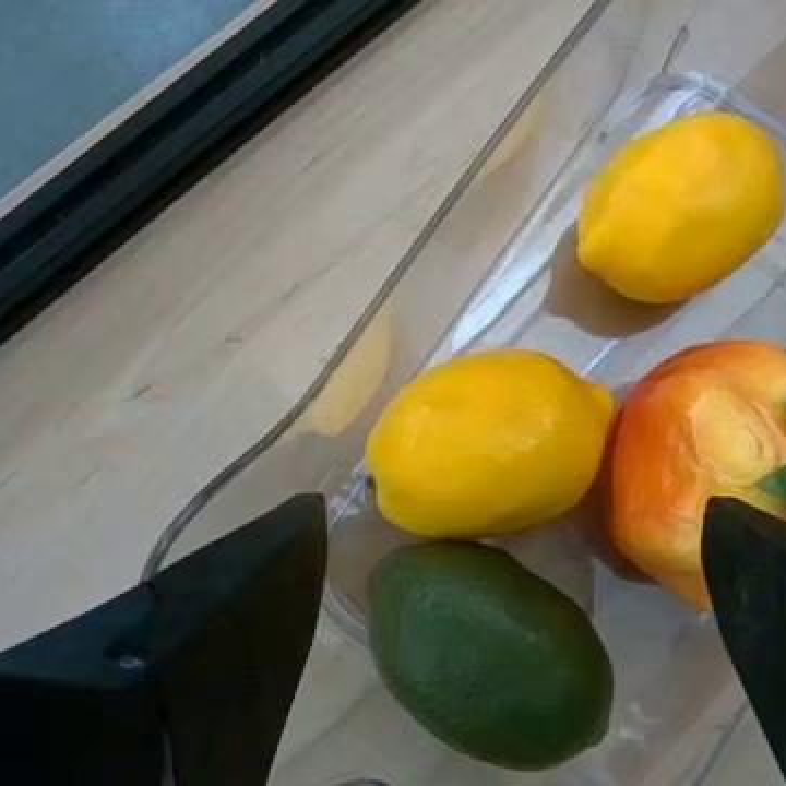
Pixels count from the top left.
Q1. Once the picture is rotated 180 degrees, which would have the larger top-origin y pixel value, the yellow lemon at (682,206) or the green fruit at (492,667)?
A1. the yellow lemon

Q2. A mislabeled point sits on the green fruit at (492,667) although it was supposed to mark the yellow lemon. Is the mistake an offset to the left or right?
A2. left

Q3. If the gripper closed right now aiming at the yellow lemon, on which side of the yellow lemon, from the camera's view, would the gripper close, right or left?
A3. left

